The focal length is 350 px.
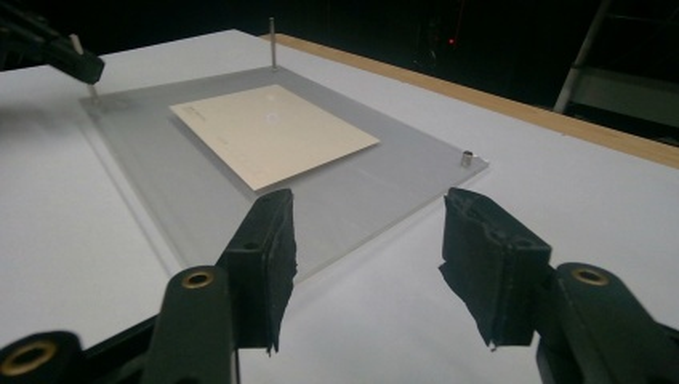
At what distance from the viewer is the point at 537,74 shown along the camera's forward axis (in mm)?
1675

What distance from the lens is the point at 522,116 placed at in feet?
1.418

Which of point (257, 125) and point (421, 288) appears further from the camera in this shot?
point (257, 125)

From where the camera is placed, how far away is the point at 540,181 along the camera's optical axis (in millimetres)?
290

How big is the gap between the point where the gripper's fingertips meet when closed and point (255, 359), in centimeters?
10.4

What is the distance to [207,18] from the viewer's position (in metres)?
1.090

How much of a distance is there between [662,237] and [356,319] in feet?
0.735

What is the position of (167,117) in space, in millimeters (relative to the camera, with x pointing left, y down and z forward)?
(181, -79, 367)

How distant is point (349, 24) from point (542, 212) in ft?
4.952

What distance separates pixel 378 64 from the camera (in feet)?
1.899

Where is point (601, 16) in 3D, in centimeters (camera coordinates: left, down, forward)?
(-95.7, -63.8, 125.9)

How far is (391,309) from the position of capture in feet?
0.625

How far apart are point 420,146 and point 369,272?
0.163 meters

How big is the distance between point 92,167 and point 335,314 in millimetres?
247

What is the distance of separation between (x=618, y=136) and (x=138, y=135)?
509 mm

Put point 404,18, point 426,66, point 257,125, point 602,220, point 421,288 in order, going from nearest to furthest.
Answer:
point 421,288, point 602,220, point 257,125, point 404,18, point 426,66

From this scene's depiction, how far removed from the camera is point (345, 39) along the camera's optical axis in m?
1.574

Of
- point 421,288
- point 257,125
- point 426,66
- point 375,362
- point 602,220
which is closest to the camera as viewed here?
point 375,362

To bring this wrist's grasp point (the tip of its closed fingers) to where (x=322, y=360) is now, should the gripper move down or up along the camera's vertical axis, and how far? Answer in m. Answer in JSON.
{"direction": "down", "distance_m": 0.075}

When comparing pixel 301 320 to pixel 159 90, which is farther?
pixel 159 90

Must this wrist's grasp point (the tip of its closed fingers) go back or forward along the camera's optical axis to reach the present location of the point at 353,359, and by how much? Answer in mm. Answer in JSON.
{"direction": "forward", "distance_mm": 56}

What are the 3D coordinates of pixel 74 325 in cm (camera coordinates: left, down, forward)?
(13.6, 6.9, 17.8)

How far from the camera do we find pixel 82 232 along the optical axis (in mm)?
230

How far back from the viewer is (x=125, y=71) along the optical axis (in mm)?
474

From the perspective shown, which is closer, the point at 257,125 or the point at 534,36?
the point at 257,125

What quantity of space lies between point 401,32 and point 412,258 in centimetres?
156.7

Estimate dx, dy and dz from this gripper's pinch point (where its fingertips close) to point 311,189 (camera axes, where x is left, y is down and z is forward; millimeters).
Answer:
(30, -8, 161)
